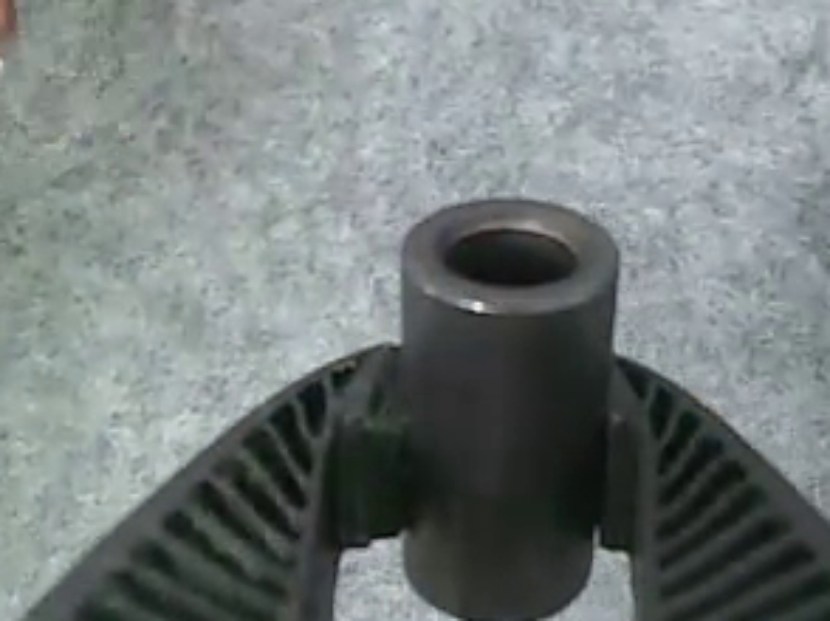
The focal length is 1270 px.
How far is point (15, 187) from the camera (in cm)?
25.8
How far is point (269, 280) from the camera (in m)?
0.242
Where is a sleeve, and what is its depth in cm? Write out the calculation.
Position in the image: (509, 407)
Edges: (401, 407), (604, 416)
Size in pixels = √((604 - 401)² + (416 - 407)²) = 203 px
True size ≈ 1.8 cm
Depth = focal length · true size / size in pixels = 1270 · 1.8 / 203 = 11.3 cm
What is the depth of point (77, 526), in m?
0.230
